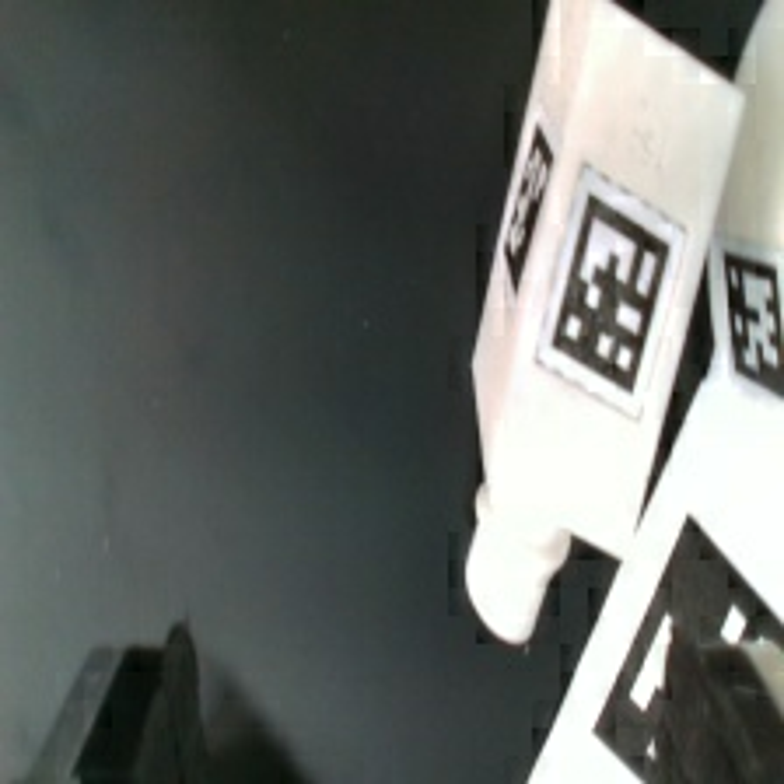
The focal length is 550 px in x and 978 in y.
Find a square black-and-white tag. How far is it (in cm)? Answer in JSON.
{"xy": [617, 260], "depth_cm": 12.1}
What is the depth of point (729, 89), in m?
0.12
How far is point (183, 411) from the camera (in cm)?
15.5
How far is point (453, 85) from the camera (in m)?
0.15
